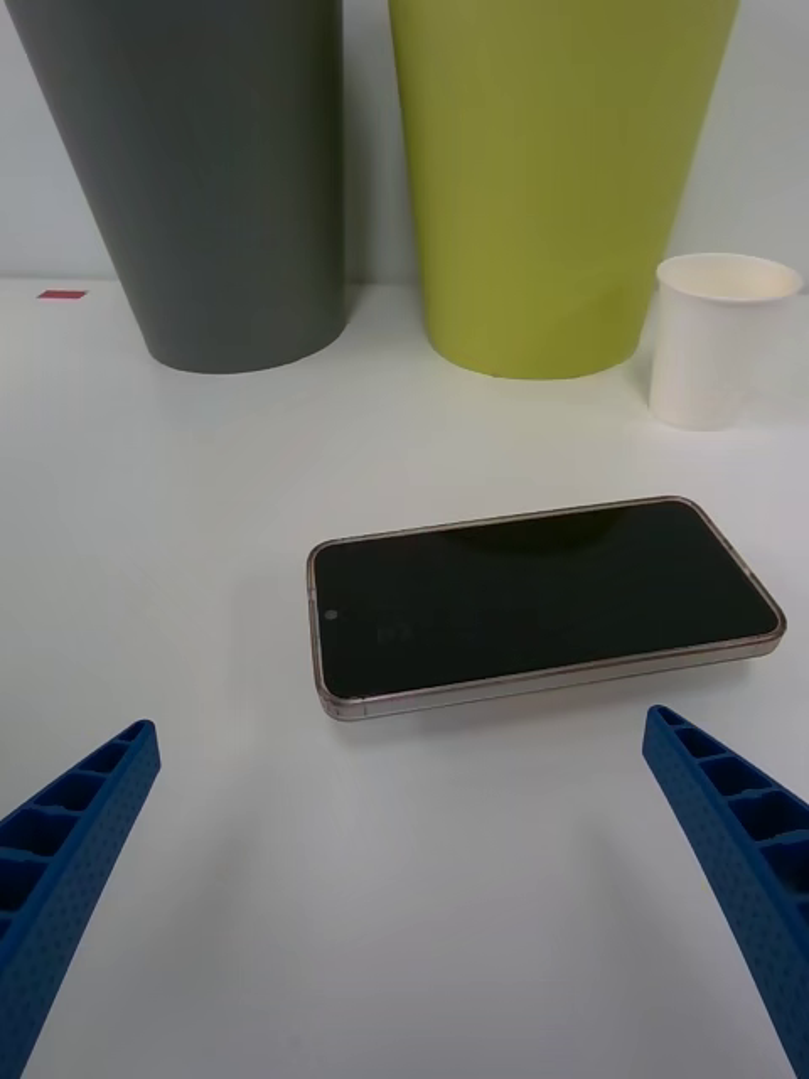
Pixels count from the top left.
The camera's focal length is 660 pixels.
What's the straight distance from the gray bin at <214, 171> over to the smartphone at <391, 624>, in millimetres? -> 303mm
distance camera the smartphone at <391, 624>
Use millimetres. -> 232mm
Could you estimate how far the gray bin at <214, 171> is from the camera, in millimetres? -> 379mm
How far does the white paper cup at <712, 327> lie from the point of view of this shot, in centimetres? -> 33.7cm
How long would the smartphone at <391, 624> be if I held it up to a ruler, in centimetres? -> 16.3cm
